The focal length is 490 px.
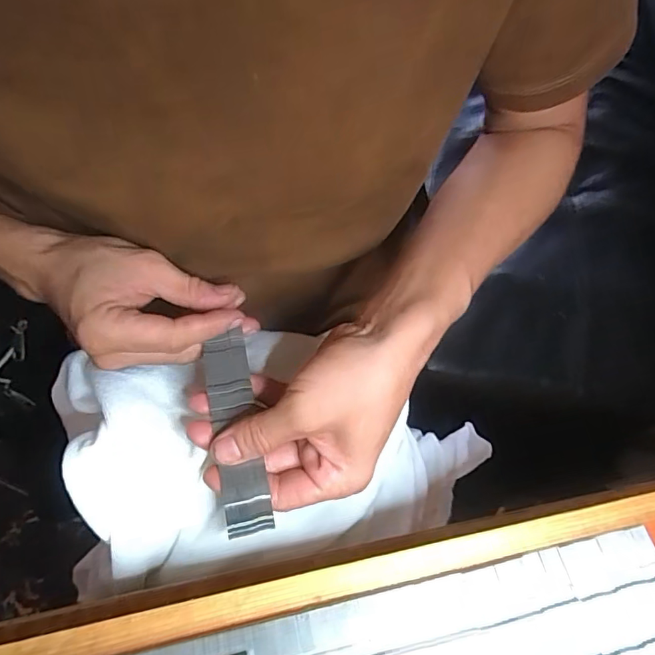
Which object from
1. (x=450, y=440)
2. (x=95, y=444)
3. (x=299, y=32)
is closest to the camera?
(x=299, y=32)

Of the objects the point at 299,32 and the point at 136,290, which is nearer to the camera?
the point at 299,32

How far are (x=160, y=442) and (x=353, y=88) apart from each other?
23.2 centimetres

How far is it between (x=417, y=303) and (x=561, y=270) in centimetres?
58.4

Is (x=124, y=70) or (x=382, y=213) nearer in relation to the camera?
(x=124, y=70)

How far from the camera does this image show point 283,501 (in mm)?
284

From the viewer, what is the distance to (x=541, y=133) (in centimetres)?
35.4

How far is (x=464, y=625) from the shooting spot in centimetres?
24.8

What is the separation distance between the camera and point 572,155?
362mm

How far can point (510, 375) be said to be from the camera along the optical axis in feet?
2.44

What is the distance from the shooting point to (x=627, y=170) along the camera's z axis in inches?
37.85

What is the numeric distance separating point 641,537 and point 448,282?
0.17 metres

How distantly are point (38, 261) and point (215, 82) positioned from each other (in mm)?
173

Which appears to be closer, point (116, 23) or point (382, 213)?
point (116, 23)

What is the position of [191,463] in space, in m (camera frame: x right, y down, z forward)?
(-0.085, 0.085, 0.307)

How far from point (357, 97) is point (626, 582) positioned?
29.1 cm

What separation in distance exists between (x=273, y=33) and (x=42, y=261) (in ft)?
0.67

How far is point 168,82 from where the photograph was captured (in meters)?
0.23

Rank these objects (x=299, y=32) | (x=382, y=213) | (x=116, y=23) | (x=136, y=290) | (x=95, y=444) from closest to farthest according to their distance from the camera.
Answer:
1. (x=116, y=23)
2. (x=299, y=32)
3. (x=95, y=444)
4. (x=136, y=290)
5. (x=382, y=213)

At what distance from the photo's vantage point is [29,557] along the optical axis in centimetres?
90.2

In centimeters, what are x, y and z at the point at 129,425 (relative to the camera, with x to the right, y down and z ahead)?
(-12.0, 5.9, 29.9)

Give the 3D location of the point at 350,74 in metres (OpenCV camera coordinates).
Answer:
(0.012, -0.128, 0.251)

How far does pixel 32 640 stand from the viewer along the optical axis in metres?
0.22
